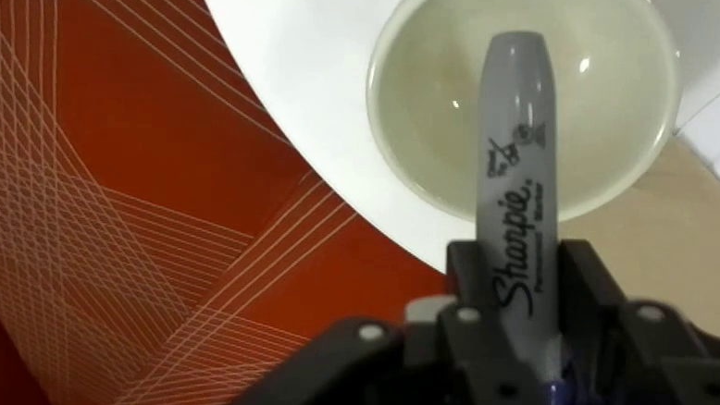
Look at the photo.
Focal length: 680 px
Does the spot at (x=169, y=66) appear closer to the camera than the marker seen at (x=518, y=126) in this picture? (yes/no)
no
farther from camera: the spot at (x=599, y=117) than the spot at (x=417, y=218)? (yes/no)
no
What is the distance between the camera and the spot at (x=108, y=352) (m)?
around 0.894 meters
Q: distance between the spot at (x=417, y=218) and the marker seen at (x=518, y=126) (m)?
around 0.234 meters
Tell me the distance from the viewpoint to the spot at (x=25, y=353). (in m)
around 0.920 meters
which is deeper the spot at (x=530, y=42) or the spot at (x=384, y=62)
the spot at (x=384, y=62)
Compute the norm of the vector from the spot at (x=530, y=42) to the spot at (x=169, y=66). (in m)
around 0.529 meters
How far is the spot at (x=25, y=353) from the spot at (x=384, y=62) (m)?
around 0.825 meters
